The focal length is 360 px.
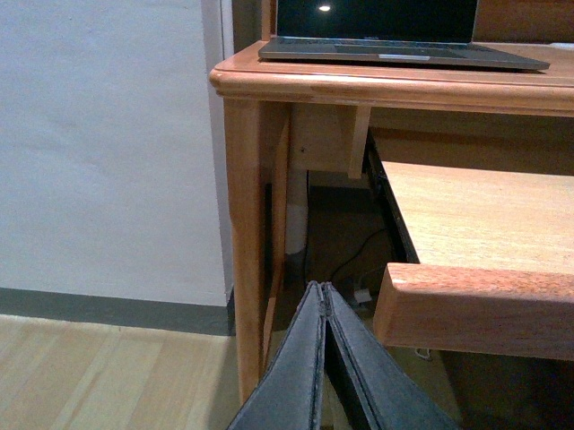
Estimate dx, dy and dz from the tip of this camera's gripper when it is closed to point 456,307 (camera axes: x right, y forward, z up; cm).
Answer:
(8.0, 8.5, -2.5)

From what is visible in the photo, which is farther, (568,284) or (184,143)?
(184,143)

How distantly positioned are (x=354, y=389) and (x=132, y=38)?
675 millimetres

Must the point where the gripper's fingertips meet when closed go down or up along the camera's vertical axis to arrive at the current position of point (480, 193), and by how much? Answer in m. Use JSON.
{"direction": "up", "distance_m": 0.045}

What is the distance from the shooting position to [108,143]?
69.3 centimetres

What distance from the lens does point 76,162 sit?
0.721 m

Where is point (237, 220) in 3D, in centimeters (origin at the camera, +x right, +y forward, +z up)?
(-5.8, 42.1, -0.1)

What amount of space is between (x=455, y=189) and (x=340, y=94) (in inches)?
5.20

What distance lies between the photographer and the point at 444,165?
0.359 m

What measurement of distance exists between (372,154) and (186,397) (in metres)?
0.735

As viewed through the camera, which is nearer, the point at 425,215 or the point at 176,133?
the point at 425,215

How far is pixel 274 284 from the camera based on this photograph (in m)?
0.983

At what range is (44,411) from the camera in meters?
0.793

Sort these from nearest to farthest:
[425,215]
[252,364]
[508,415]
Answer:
[425,215] < [252,364] < [508,415]

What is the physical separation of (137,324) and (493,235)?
96.2 cm

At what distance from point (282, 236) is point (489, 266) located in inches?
31.21

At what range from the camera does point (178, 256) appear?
83.8 cm

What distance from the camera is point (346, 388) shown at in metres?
0.072

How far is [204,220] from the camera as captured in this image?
77.4cm

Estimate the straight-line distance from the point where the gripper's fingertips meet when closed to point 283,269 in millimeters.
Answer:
1009

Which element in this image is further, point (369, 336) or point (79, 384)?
point (79, 384)

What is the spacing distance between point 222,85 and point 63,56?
460 mm

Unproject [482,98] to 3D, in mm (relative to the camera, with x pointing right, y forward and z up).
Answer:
(174, 315, 108)

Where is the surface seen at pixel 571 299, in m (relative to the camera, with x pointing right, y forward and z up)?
(0.145, 0.180, -0.040)

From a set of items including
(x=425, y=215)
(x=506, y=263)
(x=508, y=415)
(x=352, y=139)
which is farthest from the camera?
(x=508, y=415)

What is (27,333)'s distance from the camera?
968 millimetres

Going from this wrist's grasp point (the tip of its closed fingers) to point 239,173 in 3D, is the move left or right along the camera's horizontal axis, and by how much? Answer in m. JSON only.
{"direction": "left", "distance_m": 0.060}
